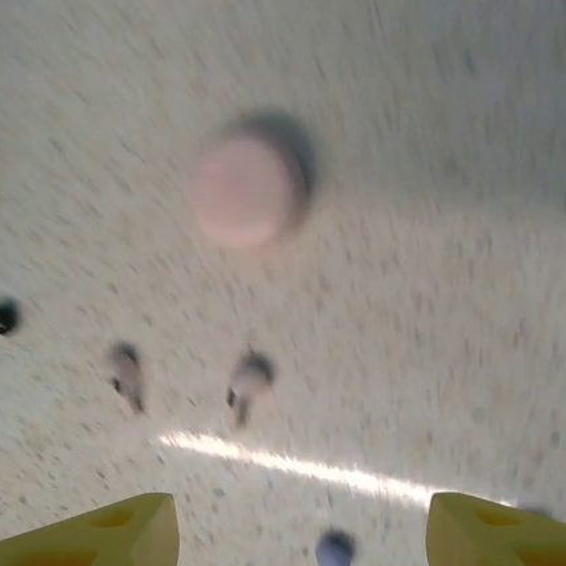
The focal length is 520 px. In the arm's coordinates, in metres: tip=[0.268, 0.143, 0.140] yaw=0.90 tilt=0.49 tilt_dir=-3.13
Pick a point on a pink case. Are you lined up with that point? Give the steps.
Pink case: at (249, 187)
Where the gripper would land: (397, 383)
Offset right in the picture ≈ -0.054 m
Offset up in the picture ≈ 0.078 m
Picture right, in the arm's axes = (cos(yaw), sin(yaw)) = (cos(0.90), sin(0.90)) = (0.622, 0.783)
Picture up, in the arm's axes = (-sin(yaw), cos(yaw)) = (-0.783, 0.622)
Move = offset right × picture right + offset up × picture up = -0.054 × (0.622, 0.783) + 0.078 × (-0.783, 0.622) = (-0.095, 0.006) m
Goal = tip + move = (0.268, 0.143) + (-0.095, 0.006) = (0.173, 0.149) m
Distance to move = √((-0.095)² + 0.006²) = 0.095 m
Lined up (within 0.02 m)? 0.095 ≥ 0.02, so no
